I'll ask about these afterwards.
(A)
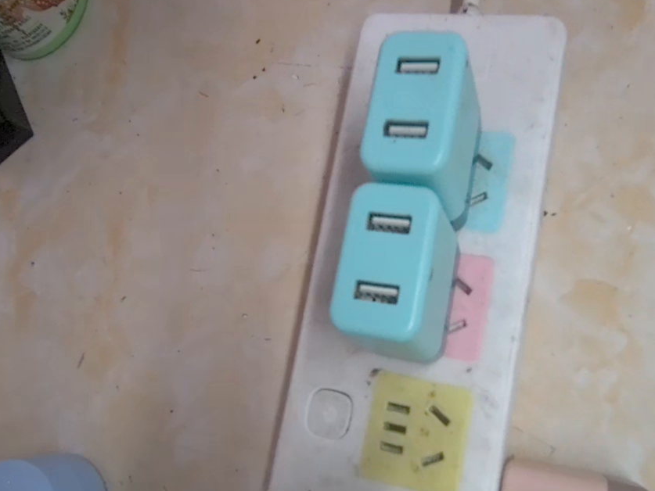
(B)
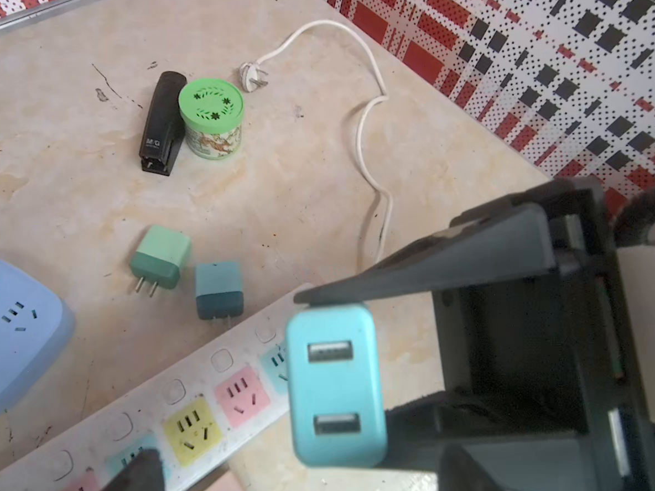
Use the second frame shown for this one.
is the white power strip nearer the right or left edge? left
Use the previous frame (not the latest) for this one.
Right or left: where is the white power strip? right
